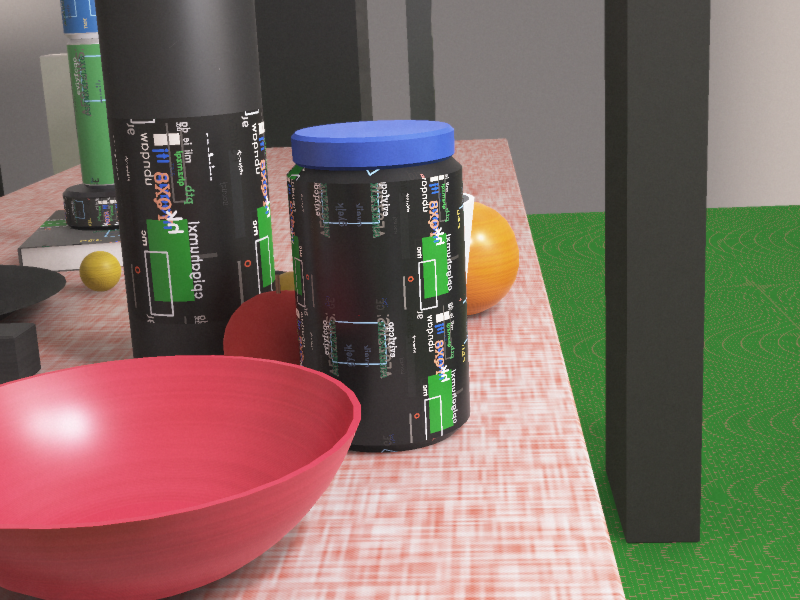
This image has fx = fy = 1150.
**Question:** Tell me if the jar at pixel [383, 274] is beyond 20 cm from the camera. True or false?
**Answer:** True.

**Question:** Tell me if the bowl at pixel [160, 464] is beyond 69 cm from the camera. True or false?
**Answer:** False.

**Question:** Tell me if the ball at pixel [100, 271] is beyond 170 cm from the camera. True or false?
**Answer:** False.

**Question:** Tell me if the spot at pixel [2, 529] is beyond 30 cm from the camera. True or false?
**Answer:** True.

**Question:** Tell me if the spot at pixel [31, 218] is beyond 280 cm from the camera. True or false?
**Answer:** False.

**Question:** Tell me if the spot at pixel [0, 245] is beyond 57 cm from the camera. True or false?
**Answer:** True.

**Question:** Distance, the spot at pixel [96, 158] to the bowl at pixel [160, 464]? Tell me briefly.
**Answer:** Straight line: 58.2 cm.

